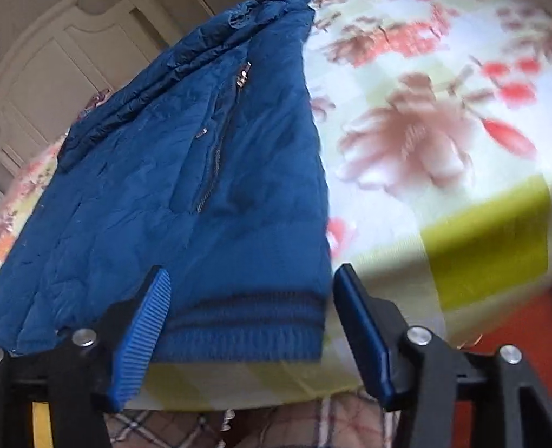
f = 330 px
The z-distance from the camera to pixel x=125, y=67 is 130.1 cm.
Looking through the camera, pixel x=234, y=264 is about 13.3 cm away.
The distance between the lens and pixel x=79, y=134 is 48.8 cm.
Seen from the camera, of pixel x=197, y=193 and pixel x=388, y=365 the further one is pixel x=197, y=193.
